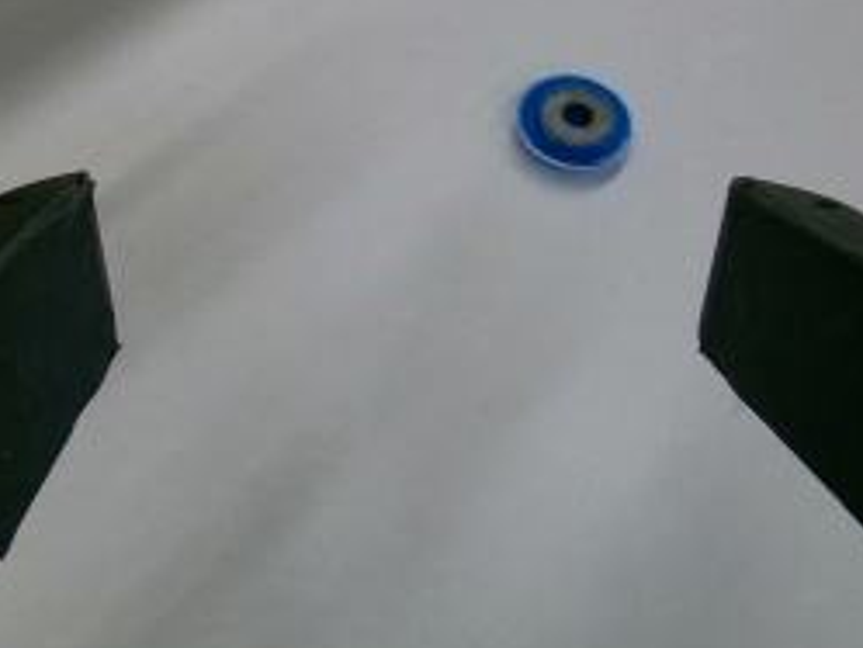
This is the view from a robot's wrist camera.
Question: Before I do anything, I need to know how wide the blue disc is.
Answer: 2.7 centimeters

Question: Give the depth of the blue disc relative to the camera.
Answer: 19.4 centimeters

